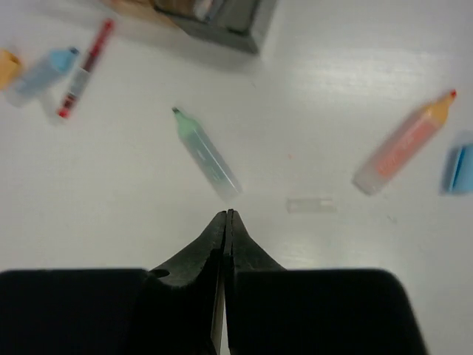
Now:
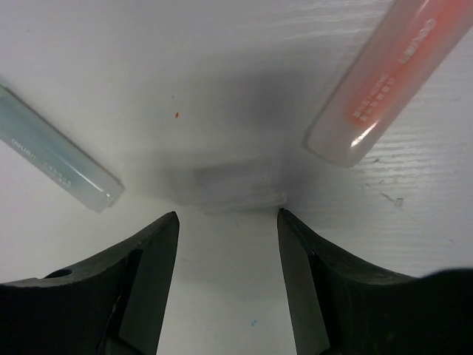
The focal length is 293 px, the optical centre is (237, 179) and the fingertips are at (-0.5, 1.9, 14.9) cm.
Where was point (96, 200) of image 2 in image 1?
[228, 193]
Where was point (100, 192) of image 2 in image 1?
[233, 188]
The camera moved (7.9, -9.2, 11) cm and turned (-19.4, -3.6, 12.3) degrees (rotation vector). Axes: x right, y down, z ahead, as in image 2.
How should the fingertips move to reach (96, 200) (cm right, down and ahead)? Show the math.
Same point in image 1: (228, 193)
Lens distortion: small
Corrected for the turn = (228, 193) rotated by (19.4, 3.6, -12.3) degrees = (239, 92)
Shift in x = 239 - 96 = 143 px
Pixels from centre = 239 - 237 = 2 px
Depth = (focal length * move right - pixels from centre * move ahead) / shift = (293 * 7.9 - 2 * 11) / 143 = (2314.7 - 22) / 143 = 2292.7 / 143 = 16.0 cm
Right of the camera = (x - centre x) * depth / focal length = (96 - 237) * 16.0 / 293 = -7.7 cm
Down from the camera = (y - centre y) * depth / focal length = (200 - 179) * 16.0 / 293 = 1.1 cm
Offset = (right, down, depth) - fingertips = (-7.7, 1.1, 16.0) - (-0.5, 1.9, 14.9) = (-7.2, -0.8, 1.1) cm
Between the fingers? no
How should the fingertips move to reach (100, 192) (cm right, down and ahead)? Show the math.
Same point in image 1: (233, 188)
Lens distortion: small
Corrected for the turn = (233, 188) rotated by (19.4, 3.6, -12.3) degrees = (243, 85)
Shift in x = 243 - 100 = 143 px
Pixels from centre = 243 - 237 = 6 px
Depth = (focal length * move right - pixels from centre * move ahead) / shift = (293 * 7.9 - 6 * 11) / 143 = (2314.7 - 66) / 143 = 2248.7 / 143 = 15.7 cm
Right of the camera = (x - centre x) * depth / focal length = (100 - 237) * 15.7 / 293 = -7.3 cm
Down from the camera = (y - centre y) * depth / focal length = (192 - 179) * 15.7 / 293 = 0.7 cm
Offset = (right, down, depth) - fingertips = (-7.3, 0.7, 15.7) - (-0.5, 1.9, 14.9) = (-6.8, -1.2, 0.8) cm
Between the fingers? no
